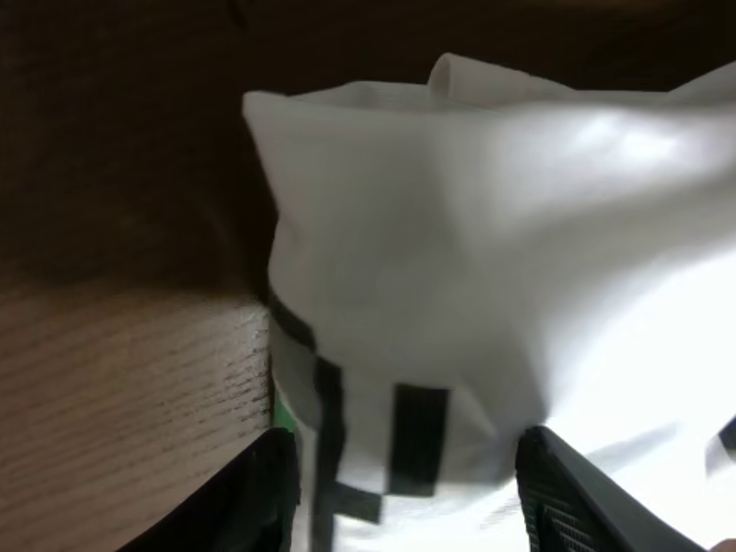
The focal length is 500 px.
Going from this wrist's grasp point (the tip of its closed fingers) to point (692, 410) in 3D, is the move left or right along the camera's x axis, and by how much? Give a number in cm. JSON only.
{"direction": "right", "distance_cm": 7.6}

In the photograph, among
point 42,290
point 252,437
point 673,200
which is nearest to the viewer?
point 673,200

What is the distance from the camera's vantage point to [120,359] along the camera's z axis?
0.125 meters

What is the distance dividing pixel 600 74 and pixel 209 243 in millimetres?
107

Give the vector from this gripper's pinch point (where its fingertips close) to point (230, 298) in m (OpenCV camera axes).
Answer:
(-0.041, -0.028, 0.031)

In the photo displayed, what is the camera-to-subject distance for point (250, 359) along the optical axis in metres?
0.132

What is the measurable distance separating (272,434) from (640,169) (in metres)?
0.084

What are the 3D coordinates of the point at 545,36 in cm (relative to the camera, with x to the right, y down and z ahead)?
(4.4, -5.9, 11.9)

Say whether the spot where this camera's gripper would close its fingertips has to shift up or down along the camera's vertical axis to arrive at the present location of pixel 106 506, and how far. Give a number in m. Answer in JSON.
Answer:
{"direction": "down", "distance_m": 0.028}

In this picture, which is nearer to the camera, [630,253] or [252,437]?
[630,253]

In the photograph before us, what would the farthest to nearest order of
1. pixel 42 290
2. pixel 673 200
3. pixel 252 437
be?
pixel 252 437, pixel 42 290, pixel 673 200

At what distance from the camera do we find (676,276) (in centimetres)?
9.8

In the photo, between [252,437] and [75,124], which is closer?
[75,124]

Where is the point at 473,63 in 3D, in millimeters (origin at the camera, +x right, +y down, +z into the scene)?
(24, -48, 111)

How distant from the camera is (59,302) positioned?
4.66 inches

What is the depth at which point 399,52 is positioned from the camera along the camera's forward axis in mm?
114

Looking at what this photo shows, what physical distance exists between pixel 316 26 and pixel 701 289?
101mm

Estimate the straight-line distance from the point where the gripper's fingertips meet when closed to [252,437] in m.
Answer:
0.060

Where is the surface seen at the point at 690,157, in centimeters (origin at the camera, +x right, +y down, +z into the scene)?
(6.3, -2.3, 9.2)

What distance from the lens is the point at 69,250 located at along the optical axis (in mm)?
115

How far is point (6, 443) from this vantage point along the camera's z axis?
0.127 metres

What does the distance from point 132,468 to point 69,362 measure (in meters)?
0.034

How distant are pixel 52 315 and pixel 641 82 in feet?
0.517

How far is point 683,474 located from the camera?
5.09 inches

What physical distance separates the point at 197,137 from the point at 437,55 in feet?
0.190

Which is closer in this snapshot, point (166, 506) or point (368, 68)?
point (368, 68)

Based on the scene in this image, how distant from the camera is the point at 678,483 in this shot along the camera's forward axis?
0.130 meters
